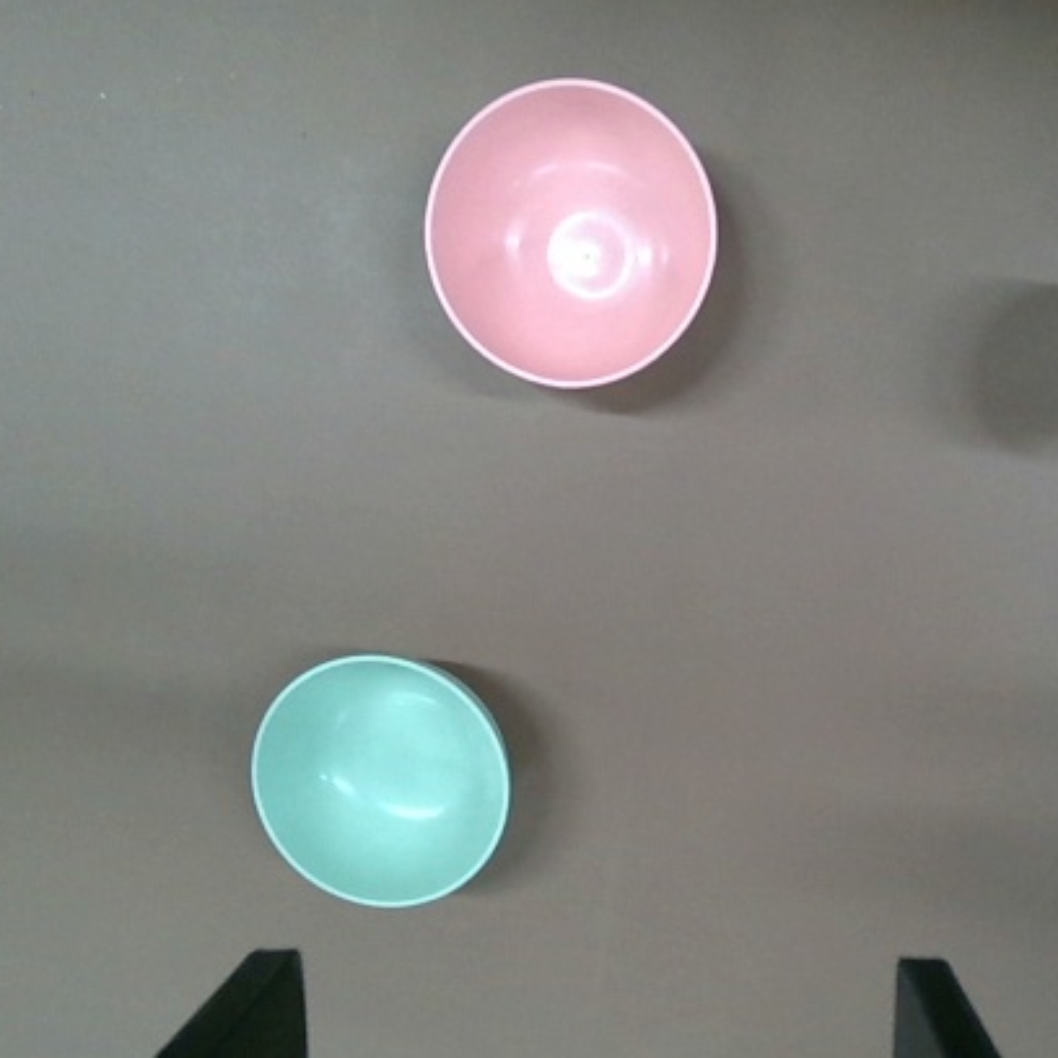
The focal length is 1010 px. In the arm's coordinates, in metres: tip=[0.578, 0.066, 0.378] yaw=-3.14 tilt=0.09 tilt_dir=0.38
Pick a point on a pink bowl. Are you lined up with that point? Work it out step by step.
Pink bowl: at (569, 206)
Going straight down, the gripper lands at: (705, 619)
Error right in the picture ≈ -0.065 m
Error up in the picture ≈ 0.210 m
Picture right, in the arm's axes = (cos(yaw), sin(yaw)) = (cos(-3.14), sin(-3.14)) = (-1.000, -0.002)
Picture up, in the arm's axes = (-sin(yaw), cos(yaw)) = (0.002, -1.000)
Move = error right · picture right + error up · picture up = -0.065 · (-1.000, -0.002) + 0.210 · (0.002, -1.000) = (0.065, -0.210) m
Target = tip + move = (0.578, 0.066) + (0.065, -0.210) = (0.643, -0.144) m
Length of the move = √(0.065² + (-0.210)²) = 0.220 m
Lined up (within 0.02 m)? 0.220 ≥ 0.02, so no
